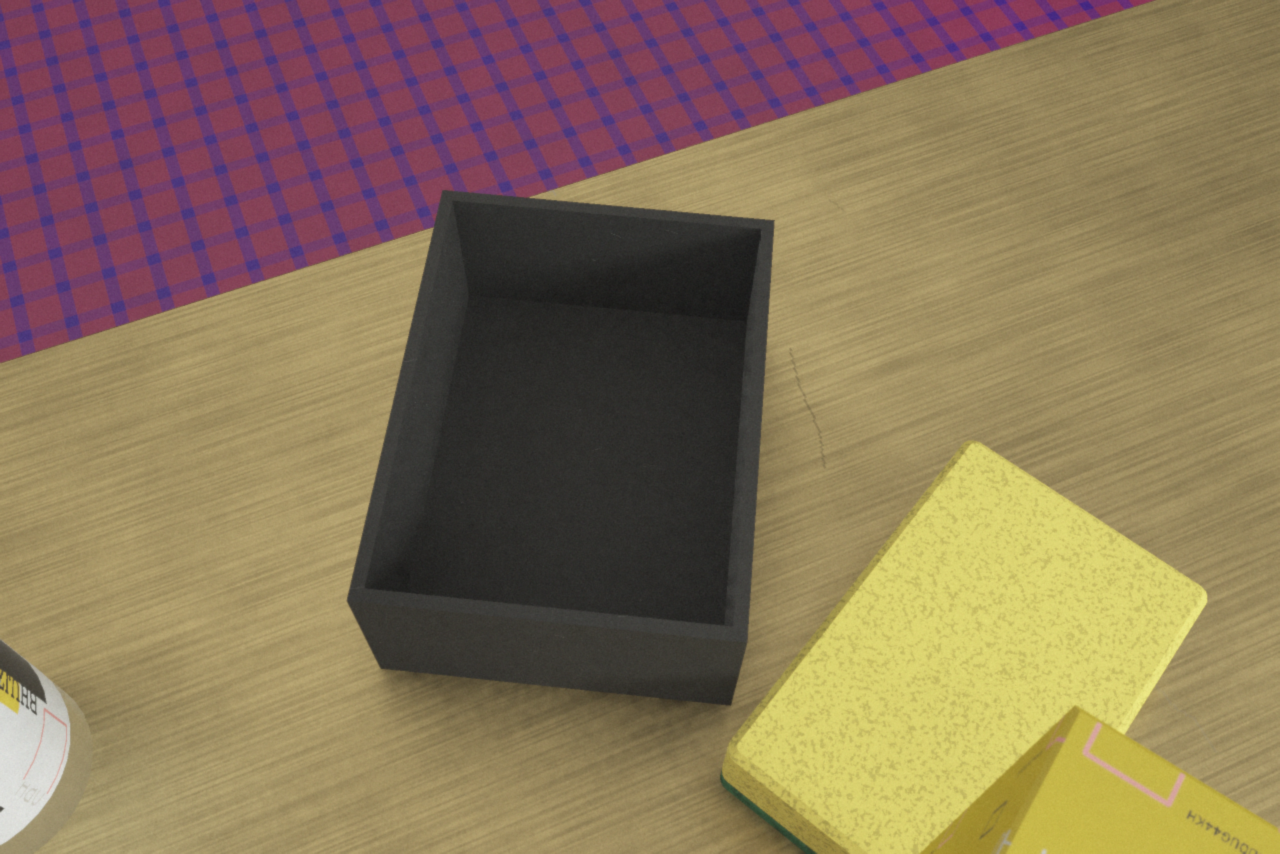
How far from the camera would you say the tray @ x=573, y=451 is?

355 millimetres

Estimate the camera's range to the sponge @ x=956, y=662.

299 millimetres

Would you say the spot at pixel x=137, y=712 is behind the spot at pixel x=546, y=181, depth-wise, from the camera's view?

no

